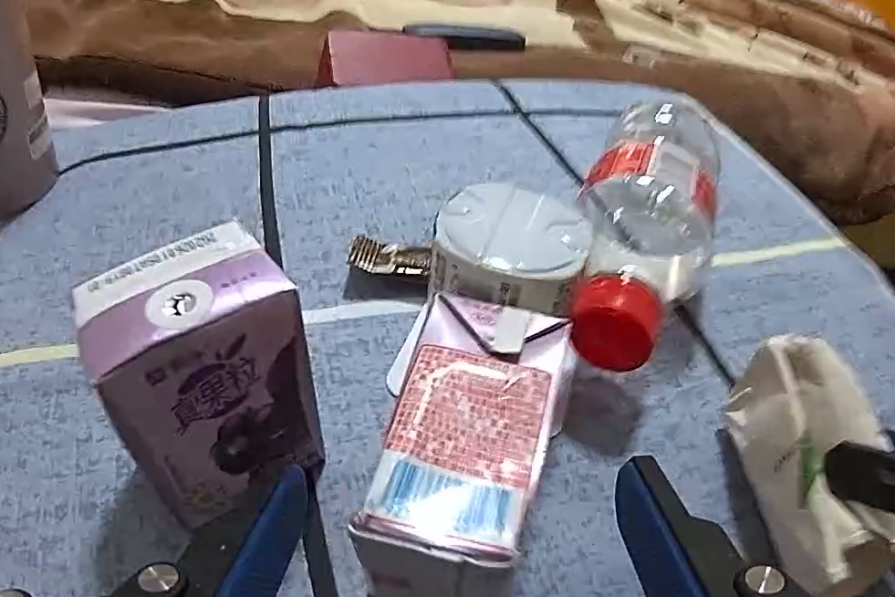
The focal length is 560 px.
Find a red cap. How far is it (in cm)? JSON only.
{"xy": [615, 310], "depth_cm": 17.1}
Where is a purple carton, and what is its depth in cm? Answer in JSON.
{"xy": [194, 355], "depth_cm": 11.0}
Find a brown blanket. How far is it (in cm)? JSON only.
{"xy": [874, 120], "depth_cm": 65.2}
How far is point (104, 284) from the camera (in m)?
0.114
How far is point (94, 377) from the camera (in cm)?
9.7
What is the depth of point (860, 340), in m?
0.229
